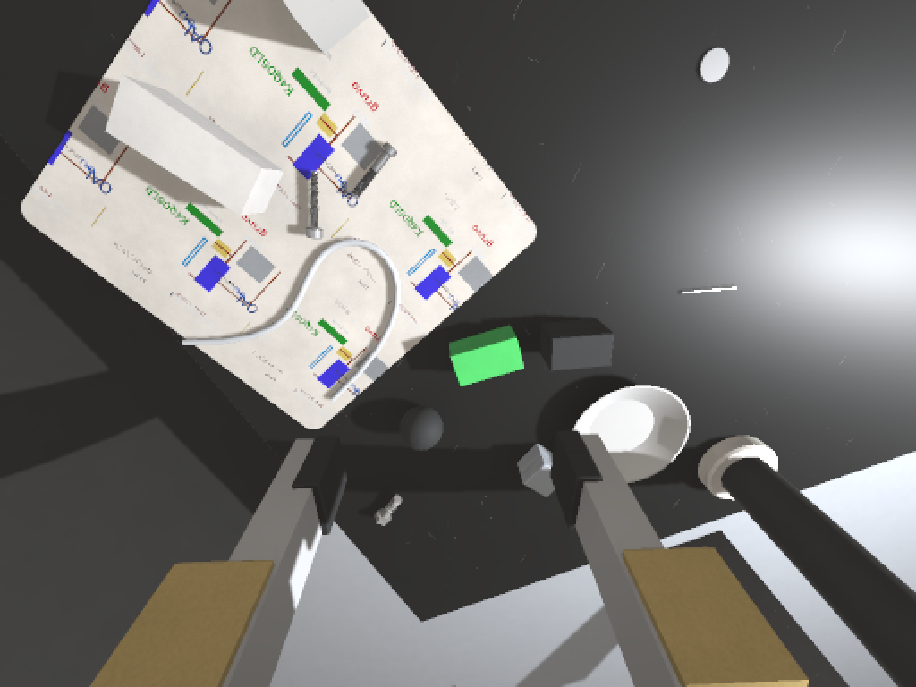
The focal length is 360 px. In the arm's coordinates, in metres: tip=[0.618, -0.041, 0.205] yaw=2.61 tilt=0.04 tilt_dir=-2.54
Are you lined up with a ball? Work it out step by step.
Ball: at (421, 428)
Going straight down, the gripper lands at: (442, 285)
Error right in the picture ≈ -0.025 m
Error up in the picture ≈ -0.143 m
Picture right, in the arm's axes = (cos(yaw), sin(yaw)) = (cos(2.61), sin(2.61)) = (-0.862, 0.507)
Picture up, in the arm's axes = (-sin(yaw), cos(yaw)) = (-0.507, -0.862)
Move = error right × picture right + error up × picture up = -0.025 × (-0.862, 0.507) + (-0.143) × (-0.507, -0.862) = (0.094, 0.111) m
Target = tip + move = (0.618, -0.041) + (0.094, 0.111) = (0.712, 0.070) m
Distance to move = √(0.094² + 0.111²) = 0.145 m
Lined up (within 0.02 m)? 0.145 ≥ 0.02, so no
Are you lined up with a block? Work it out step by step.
Block: at (485, 355)
Going straight down, the gripper lands at: (442, 285)
Error right in the picture ≈ 0.041 m
Error up in the picture ≈ -0.063 m
Picture right, in the arm's axes = (cos(yaw), sin(yaw)) = (cos(2.61), sin(2.61)) = (-0.862, 0.507)
Picture up, in the arm's axes = (-sin(yaw), cos(yaw)) = (-0.507, -0.862)
Move = error right × picture right + error up × picture up = 0.041 × (-0.862, 0.507) + (-0.063) × (-0.507, -0.862) = (-0.003, 0.075) m
Target = tip + move = (0.618, -0.041) + (-0.003, 0.075) = (0.615, 0.034) m
Distance to move = √((-0.003)² + 0.075²) = 0.075 m
Lined up (within 0.02 m)? 0.075 ≥ 0.02, so no
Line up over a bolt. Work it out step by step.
Bolt: at (374, 169)
Going straight down, the gripper lands at: (442, 285)
Error right in the picture ≈ -0.057 m
Error up in the picture ≈ 0.105 m
Picture right, in the arm's axes = (cos(yaw), sin(yaw)) = (cos(2.61), sin(2.61)) = (-0.862, 0.507)
Picture up, in the arm's axes = (-sin(yaw), cos(yaw)) = (-0.507, -0.862)
Move = error right × picture right + error up × picture up = -0.057 × (-0.862, 0.507) + 0.105 × (-0.507, -0.862) = (-0.004, -0.119) m
Target = tip + move = (0.618, -0.041) + (-0.004, -0.119) = (0.614, -0.160) m
Distance to move = √((-0.004)² + (-0.119)²) = 0.119 m
Lined up already (within 0.02 m)? 0.119 ≥ 0.02, so no
